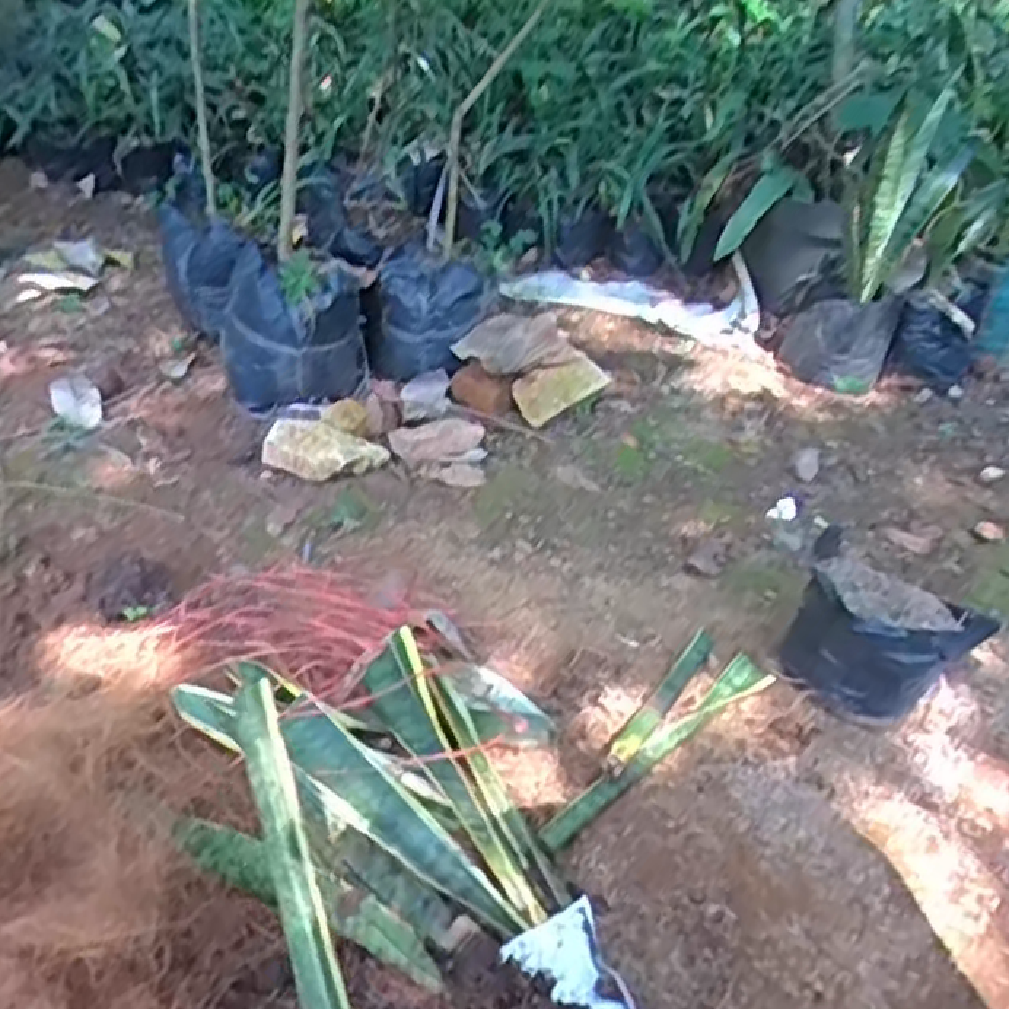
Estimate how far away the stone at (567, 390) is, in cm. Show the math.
Opposite edges: (517, 410), (595, 362)
Actual span ≈ 12.7 cm
Span in the image = sqrt((595 - 517)^2 + (410 - 362)^2) = 92 px
Focal length ≈ 980 px
Depth = focal length * actual span / span in the image = 980 * 12.7 / 92 = 135.3 cm
